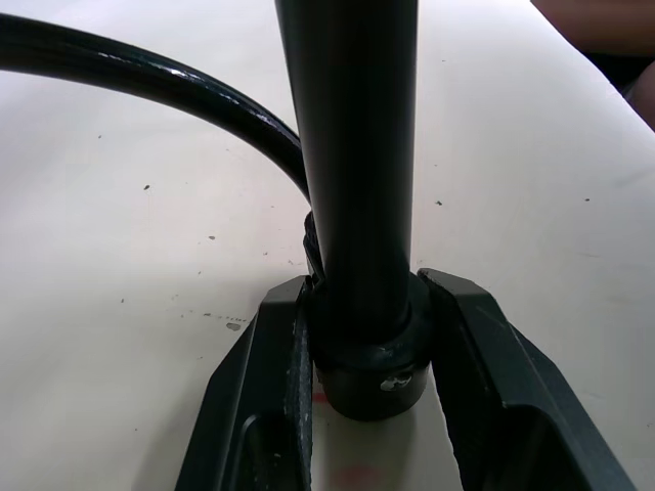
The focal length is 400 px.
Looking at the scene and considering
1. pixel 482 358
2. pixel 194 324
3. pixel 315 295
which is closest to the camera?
pixel 482 358

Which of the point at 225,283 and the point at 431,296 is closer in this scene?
the point at 431,296

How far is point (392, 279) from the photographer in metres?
0.070

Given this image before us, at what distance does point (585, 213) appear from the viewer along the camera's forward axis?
0.456ft

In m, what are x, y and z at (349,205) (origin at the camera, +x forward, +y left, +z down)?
(0.060, -0.003, -0.006)

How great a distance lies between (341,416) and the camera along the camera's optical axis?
0.092 metres

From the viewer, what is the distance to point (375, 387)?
79 mm

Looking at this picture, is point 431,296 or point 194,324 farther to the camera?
point 194,324

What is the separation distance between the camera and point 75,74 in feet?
0.230

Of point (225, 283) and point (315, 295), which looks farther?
point (225, 283)

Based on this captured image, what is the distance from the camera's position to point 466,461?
0.224 ft

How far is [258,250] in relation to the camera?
0.131 meters

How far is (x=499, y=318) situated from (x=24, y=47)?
0.304ft

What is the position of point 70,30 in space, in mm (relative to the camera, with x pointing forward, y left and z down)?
(69, 45, -37)

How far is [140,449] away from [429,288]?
75mm

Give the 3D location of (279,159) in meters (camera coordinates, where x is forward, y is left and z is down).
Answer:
(0.080, 0.010, -0.017)

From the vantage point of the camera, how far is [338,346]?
78 mm

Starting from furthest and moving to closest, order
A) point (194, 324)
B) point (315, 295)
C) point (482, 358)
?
point (194, 324) → point (315, 295) → point (482, 358)

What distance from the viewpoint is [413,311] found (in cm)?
8.1

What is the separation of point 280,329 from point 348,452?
0.039 meters

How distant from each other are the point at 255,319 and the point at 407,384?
3.3 cm

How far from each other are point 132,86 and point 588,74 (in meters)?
0.224
